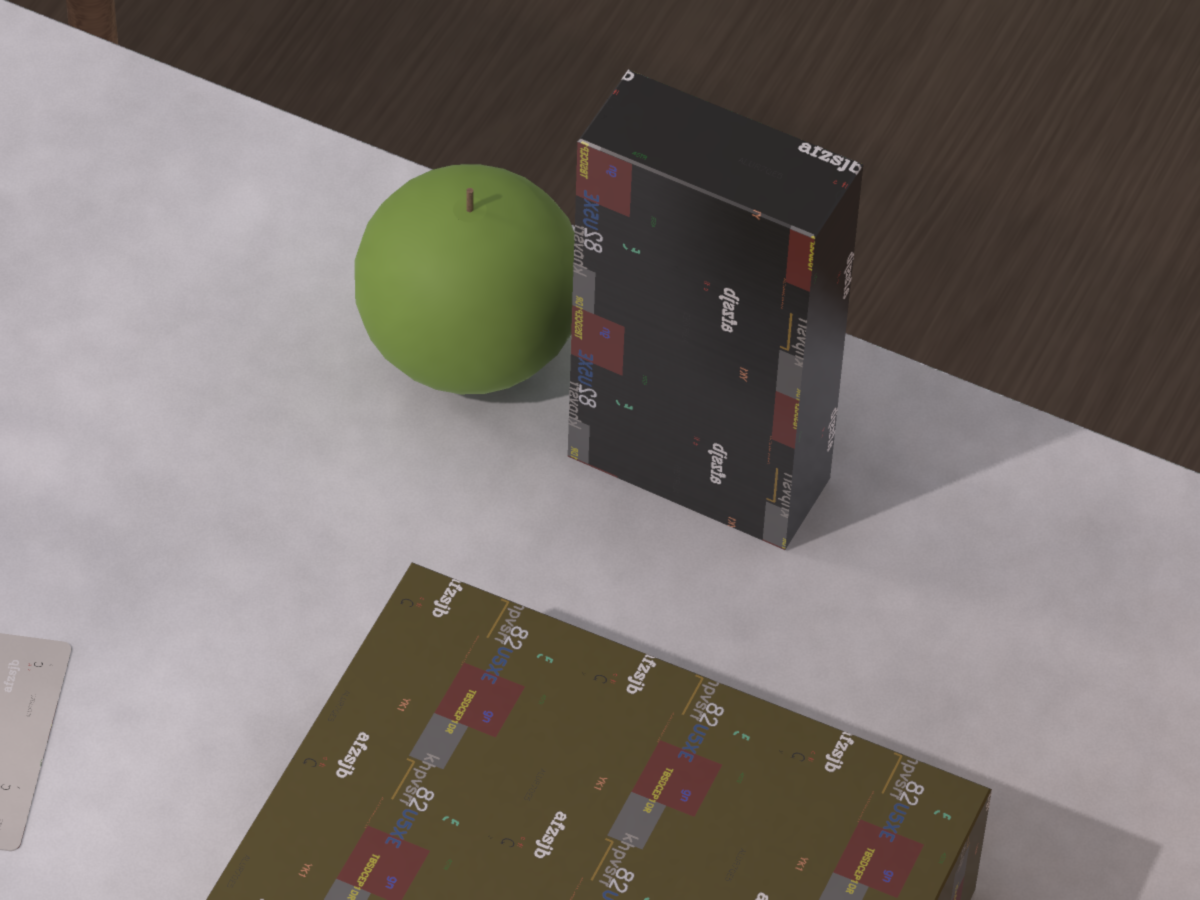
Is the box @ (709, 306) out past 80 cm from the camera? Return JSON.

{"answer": true}

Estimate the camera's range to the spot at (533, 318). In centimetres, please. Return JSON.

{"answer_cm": 161}

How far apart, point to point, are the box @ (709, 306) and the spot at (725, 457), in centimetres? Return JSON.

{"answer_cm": 8}

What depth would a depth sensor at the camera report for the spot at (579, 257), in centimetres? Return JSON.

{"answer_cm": 155}

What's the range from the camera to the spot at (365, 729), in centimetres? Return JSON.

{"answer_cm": 149}

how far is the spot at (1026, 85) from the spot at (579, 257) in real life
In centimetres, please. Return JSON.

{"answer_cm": 146}

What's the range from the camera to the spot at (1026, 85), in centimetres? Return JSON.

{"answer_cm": 297}

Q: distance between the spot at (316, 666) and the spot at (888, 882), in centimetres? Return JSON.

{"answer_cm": 23}

